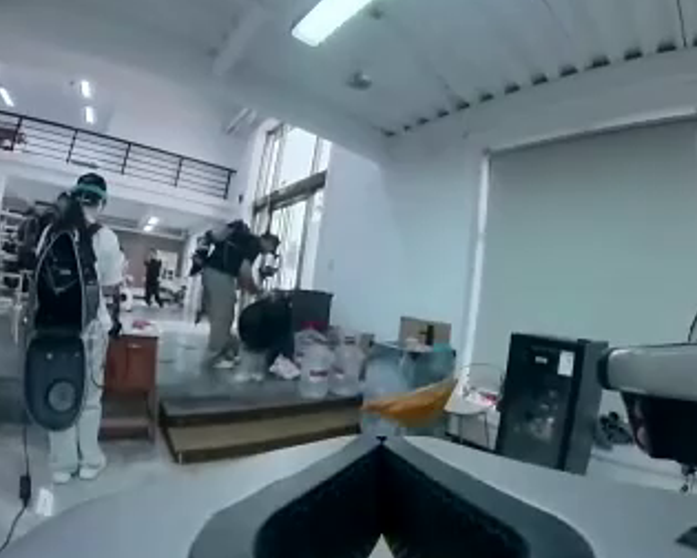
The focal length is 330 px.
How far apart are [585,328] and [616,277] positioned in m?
0.443

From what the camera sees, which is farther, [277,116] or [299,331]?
[299,331]

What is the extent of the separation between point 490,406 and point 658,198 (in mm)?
2041

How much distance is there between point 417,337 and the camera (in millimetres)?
3054

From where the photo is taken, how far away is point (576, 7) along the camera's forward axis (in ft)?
4.467

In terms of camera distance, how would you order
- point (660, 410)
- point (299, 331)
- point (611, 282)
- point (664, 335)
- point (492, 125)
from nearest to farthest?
point (660, 410) → point (664, 335) → point (611, 282) → point (492, 125) → point (299, 331)

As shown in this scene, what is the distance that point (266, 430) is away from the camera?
2.480 meters

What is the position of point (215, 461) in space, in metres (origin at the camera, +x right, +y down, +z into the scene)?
(-0.921, 1.246, 2.086)

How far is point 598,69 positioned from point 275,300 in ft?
12.227

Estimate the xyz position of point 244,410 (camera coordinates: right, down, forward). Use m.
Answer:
(-0.850, 1.065, 2.588)

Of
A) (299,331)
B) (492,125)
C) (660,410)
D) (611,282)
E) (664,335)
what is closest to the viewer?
(660,410)

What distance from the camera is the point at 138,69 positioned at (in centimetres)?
217.8

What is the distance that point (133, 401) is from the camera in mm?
2260

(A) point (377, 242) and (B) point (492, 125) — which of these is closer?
(B) point (492, 125)

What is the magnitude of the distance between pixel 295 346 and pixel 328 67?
2695 mm

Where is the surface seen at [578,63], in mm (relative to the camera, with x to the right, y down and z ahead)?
(1669, -1597, 1831)

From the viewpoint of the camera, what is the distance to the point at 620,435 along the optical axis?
1.641m

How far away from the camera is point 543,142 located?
246.4 cm

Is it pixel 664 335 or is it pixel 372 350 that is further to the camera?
pixel 372 350

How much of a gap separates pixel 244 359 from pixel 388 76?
10.399ft

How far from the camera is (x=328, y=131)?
3250 mm

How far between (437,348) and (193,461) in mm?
1979

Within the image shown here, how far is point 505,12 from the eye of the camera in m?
1.579
